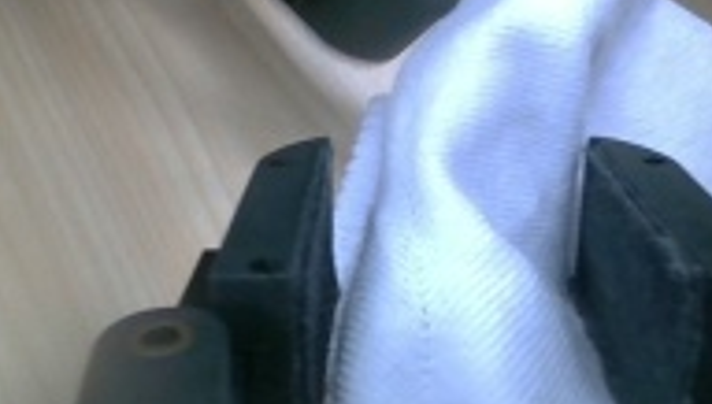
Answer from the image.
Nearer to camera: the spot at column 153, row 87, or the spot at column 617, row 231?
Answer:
Looks like the spot at column 617, row 231.
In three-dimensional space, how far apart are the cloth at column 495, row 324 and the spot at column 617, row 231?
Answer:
Straight line: 0.017 metres.
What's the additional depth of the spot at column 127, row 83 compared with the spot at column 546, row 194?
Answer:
The spot at column 127, row 83 is 0.091 metres farther back.
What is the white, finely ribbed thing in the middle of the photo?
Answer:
It looks like a piece of folded cloth.
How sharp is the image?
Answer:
Rather soft and blurry.
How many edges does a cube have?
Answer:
A cube has twelve edges.
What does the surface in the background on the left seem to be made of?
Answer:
It seems to be made of light wood or a wood-look material.
